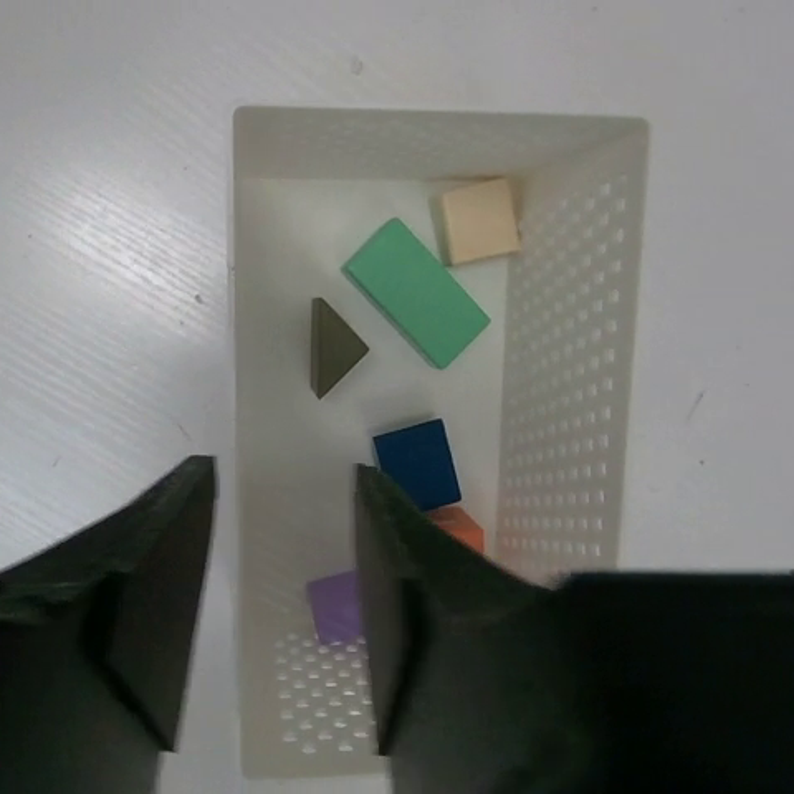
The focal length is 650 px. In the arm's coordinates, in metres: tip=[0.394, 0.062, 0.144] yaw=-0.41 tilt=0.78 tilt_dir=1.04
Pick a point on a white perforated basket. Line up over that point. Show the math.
White perforated basket: at (439, 118)
Going straight down, the gripper lands at: (258, 407)
Offset right in the image ≈ 0.054 m
Offset up in the image ≈ 0.099 m
Image right, in the arm's axes = (cos(yaw), sin(yaw)) = (cos(-0.41), sin(-0.41)) = (0.917, -0.399)
Image up, in the arm's axes = (-sin(yaw), cos(yaw)) = (0.399, 0.917)
Move = offset right × image right + offset up × image up = 0.054 × (0.917, -0.399) + 0.099 × (0.399, 0.917) = (0.089, 0.069) m
Goal = tip + move = (0.394, 0.062) + (0.089, 0.069) = (0.483, 0.131) m
Length of the move = √(0.089² + 0.069²) = 0.113 m
Lined up to begin with (within 0.02 m)? 0.113 ≥ 0.02, so no
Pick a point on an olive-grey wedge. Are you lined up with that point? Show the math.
Olive-grey wedge: at (334, 346)
Going straight down, the gripper lands at: (258, 407)
Offset right in the image ≈ 0.030 m
Offset up in the image ≈ 0.026 m
Image right, in the arm's axes = (cos(yaw), sin(yaw)) = (cos(-0.41), sin(-0.41)) = (0.917, -0.399)
Image up, in the arm's axes = (-sin(yaw), cos(yaw)) = (0.399, 0.917)
Move = offset right × image right + offset up × image up = 0.030 × (0.917, -0.399) + 0.026 × (0.399, 0.917) = (0.038, 0.012) m
Goal = tip + move = (0.394, 0.062) + (0.038, 0.012) = (0.432, 0.074) m
Length of the move = √(0.038² + 0.012²) = 0.040 m
Lined up (within 0.02 m)? 0.040 ≥ 0.02, so no
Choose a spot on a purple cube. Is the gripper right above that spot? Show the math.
Purple cube: at (338, 601)
Going straight down, the gripper lands at: (258, 407)
Offset right in the image ≈ 0.034 m
Offset up in the image ≈ -0.082 m
Image right, in the arm's axes = (cos(yaw), sin(yaw)) = (cos(-0.41), sin(-0.41)) = (0.917, -0.399)
Image up, in the arm's axes = (-sin(yaw), cos(yaw)) = (0.399, 0.917)
Move = offset right × image right + offset up × image up = 0.034 × (0.917, -0.399) + (-0.082) × (0.399, 0.917) = (-0.002, -0.089) m
Goal = tip + move = (0.394, 0.062) + (-0.002, -0.089) = (0.392, -0.027) m
Length of the move = √((-0.002)² + (-0.089)²) = 0.089 m
Lined up (within 0.02 m)? 0.089 ≥ 0.02, so no
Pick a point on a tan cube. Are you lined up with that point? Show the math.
Tan cube: at (478, 219)
Going straight down, the gripper lands at: (258, 407)
Offset right in the image ≈ 0.091 m
Offset up in the image ≈ 0.079 m
Image right, in the arm's axes = (cos(yaw), sin(yaw)) = (cos(-0.41), sin(-0.41)) = (0.917, -0.399)
Image up, in the arm's axes = (-sin(yaw), cos(yaw)) = (0.399, 0.917)
Move = offset right × image right + offset up × image up = 0.091 × (0.917, -0.399) + 0.079 × (0.399, 0.917) = (0.115, 0.036) m
Goal = tip + move = (0.394, 0.062) + (0.115, 0.036) = (0.509, 0.098) m
Length of the move = √(0.115² + 0.036²) = 0.121 m
Lined up (within 0.02 m)? 0.121 ≥ 0.02, so no
